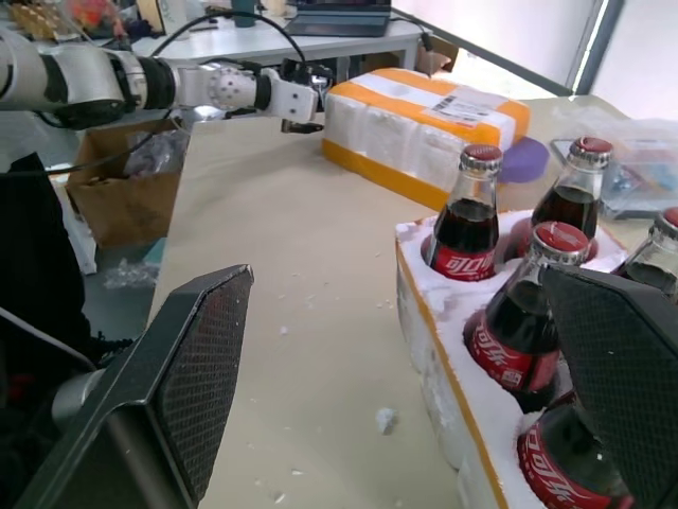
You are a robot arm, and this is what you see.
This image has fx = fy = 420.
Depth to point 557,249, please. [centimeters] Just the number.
20.5
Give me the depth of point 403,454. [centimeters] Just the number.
31.3
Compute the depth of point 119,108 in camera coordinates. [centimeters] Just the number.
43.0
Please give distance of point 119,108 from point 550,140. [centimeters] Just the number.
64.0
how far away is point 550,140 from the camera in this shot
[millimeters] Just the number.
690
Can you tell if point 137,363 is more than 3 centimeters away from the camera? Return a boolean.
True
